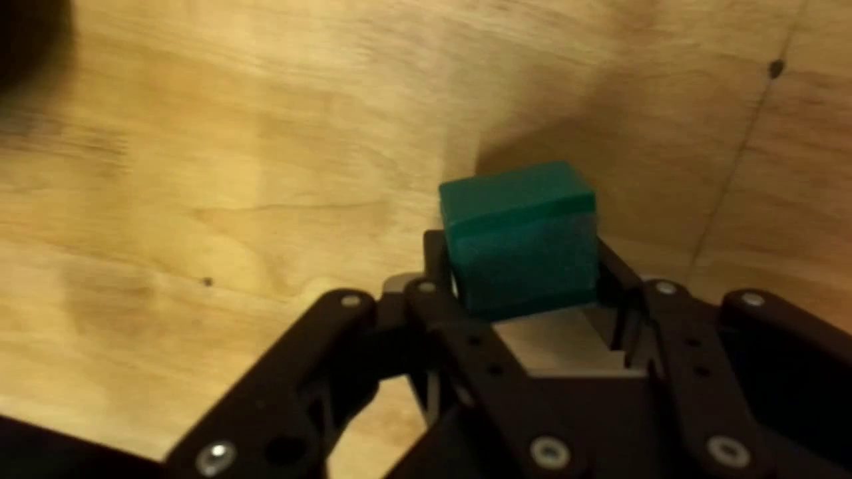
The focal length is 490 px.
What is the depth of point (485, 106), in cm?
19.6
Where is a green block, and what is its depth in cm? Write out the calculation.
Pixel: (522, 187)
Edges: (448, 255), (595, 228)
Size in pixels = √((595 − 448)² + (255 − 228)²) = 149 px
True size ≈ 4.3 cm
Depth = focal length × true size ÷ size in pixels = 490 × 4.3 ÷ 149 = 14.1 cm
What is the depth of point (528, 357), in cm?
23.1
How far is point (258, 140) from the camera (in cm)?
22.1
